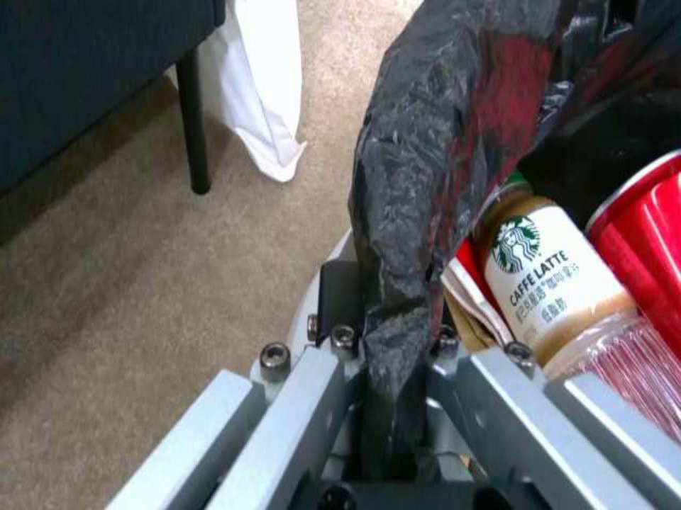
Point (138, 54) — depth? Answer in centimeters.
26.8 centimeters
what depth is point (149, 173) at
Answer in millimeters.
463 millimeters
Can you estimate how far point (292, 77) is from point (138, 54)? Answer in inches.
6.8 inches
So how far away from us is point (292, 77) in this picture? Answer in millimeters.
404 millimeters
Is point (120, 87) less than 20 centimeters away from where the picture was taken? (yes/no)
no
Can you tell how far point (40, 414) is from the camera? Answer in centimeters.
34.1 centimeters
